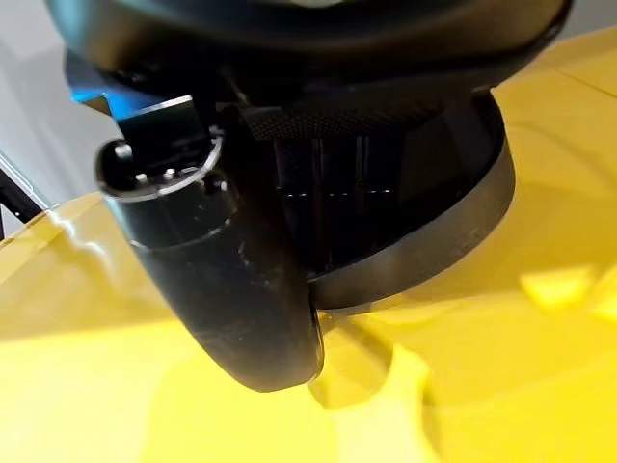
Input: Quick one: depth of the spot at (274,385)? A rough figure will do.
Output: 3 inches.
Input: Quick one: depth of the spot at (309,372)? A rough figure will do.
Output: 3 inches.
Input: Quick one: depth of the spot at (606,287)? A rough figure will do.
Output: 4 inches.
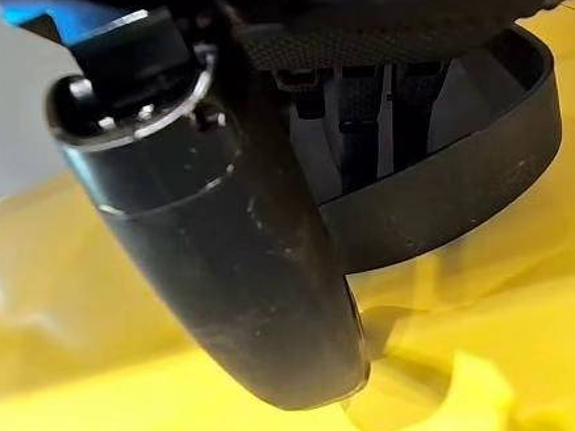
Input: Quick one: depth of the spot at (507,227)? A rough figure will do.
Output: 5 inches.
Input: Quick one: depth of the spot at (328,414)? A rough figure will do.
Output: 5 inches.
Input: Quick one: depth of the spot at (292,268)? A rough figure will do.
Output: 3 inches.
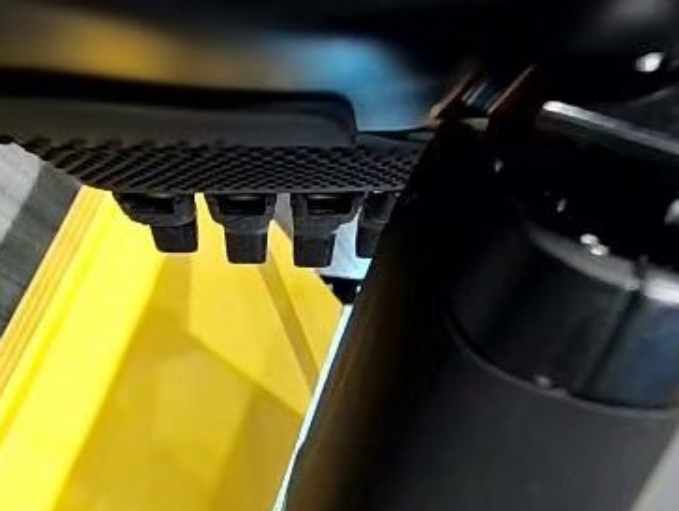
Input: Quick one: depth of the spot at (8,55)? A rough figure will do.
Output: 2 inches.
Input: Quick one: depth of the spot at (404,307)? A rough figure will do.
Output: 3 inches.
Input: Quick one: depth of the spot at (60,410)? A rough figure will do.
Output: 21 inches.
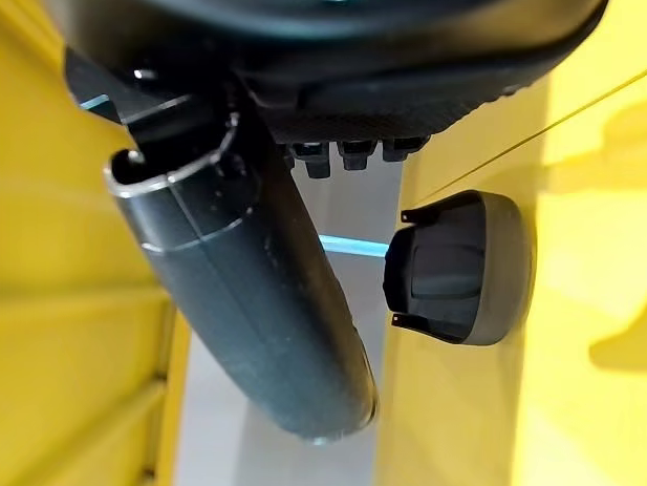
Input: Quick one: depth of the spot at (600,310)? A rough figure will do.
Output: 7 inches.
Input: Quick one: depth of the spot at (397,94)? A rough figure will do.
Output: 2 inches.
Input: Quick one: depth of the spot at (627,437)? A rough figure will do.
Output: 6 inches.
